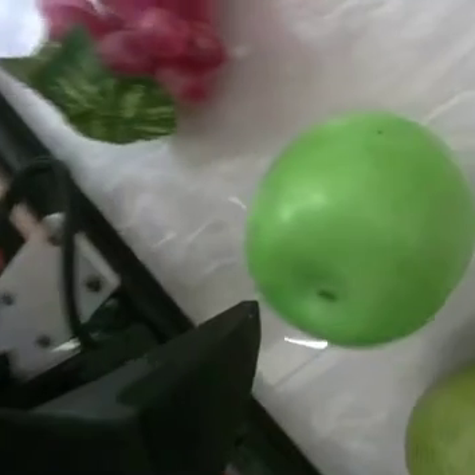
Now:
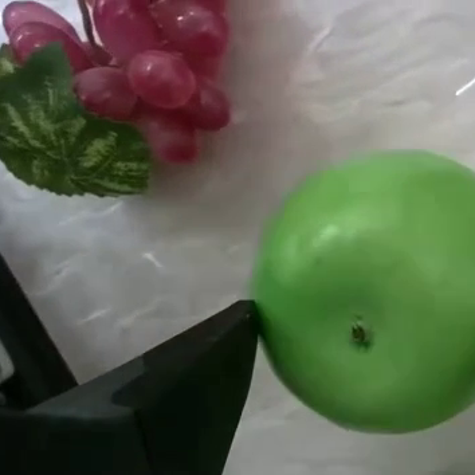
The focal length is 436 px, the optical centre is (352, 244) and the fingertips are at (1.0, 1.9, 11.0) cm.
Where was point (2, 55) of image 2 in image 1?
[46, 40]
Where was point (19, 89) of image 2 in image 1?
[64, 64]
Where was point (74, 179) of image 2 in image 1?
[124, 129]
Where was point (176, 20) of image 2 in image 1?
out of view
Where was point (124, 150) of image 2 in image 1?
[150, 99]
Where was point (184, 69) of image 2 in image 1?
[176, 19]
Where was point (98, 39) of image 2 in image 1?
[109, 7]
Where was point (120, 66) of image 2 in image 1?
[131, 27]
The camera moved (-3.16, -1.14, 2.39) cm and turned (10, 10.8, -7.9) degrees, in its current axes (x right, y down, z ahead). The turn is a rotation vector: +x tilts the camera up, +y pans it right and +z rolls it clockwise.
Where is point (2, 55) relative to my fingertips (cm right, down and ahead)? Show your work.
Match in image 1: (46, 40)
Lens distortion: small
With the camera's turn undone = (46, 40) rotated by (-10, -10.8, 7.9) degrees = (-34, 55)
Shift in x = -34 − 2 = -36 px
Pixels from centre = -34 − 352 = -386 px
Depth = (focal length × move right − pixels from centre × move ahead) / shift = (436 × (-3.16) − (-386) × 2.39) / (-36) = (-1377.76 − (-922.54)) / (-36) = -455.22 / (-36) = 12.6 cm
Right of the camera ≈ -10.3 cm
Down from the camera ≈ -5.6 cm
From the fingertips = (right, down, depth) − fingertips = (-10.3, -5.6, 12.6) − (1.0, 1.9, 11.0) = (-11.3, -7.5, 1.6) cm
Between the fingers? no
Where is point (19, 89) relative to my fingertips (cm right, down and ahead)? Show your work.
Match in image 1: (64, 64)
Lens distortion: small
With the camera's turn undone = (64, 64) rotated by (-10, -10.8, 7.9) degrees = (-19, 82)
Shift in x = -19 − 19 = -38 px
Pixels from centre = -19 − 352 = -371 px
Depth = (focal length × move right − pixels from centre × move ahead) / shift = (436 × (-3.16) − (-371) × 2.39) / (-38) = (-1377.76 − (-886.69)) / (-38) = -491.07 / (-38) = 12.9 cm
Right of the camera ≈ -10.0 cm
Down from the camera ≈ -4.7 cm
From the fingertips = (right, down, depth) − fingertips = (-10.0, -4.7, 12.9) − (1.0, 1.9, 11.0) = (-11.0, -6.6, 1.9) cm
Between the fingers? no
